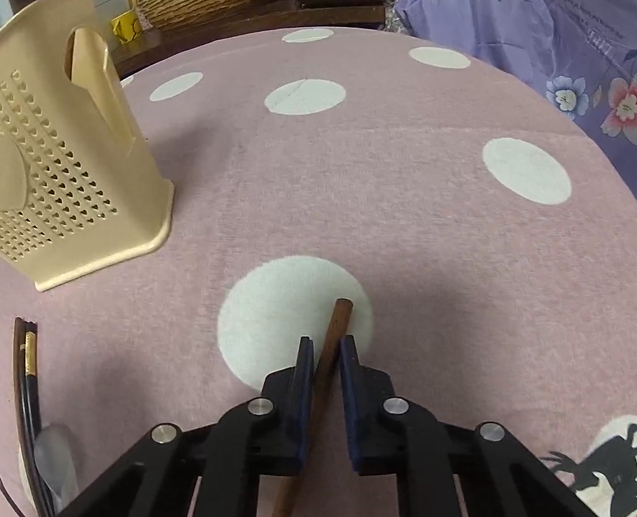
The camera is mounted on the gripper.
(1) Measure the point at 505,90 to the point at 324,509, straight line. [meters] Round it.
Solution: Roughly 0.36 meters in a straight line.
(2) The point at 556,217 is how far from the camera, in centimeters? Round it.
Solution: Roughly 15 centimeters from the viewpoint.
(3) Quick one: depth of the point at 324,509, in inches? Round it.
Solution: That's 4 inches.
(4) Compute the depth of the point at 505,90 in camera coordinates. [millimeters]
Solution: Its depth is about 241 millimeters.
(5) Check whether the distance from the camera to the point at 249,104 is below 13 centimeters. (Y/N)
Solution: N
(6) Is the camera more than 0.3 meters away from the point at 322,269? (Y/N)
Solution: N
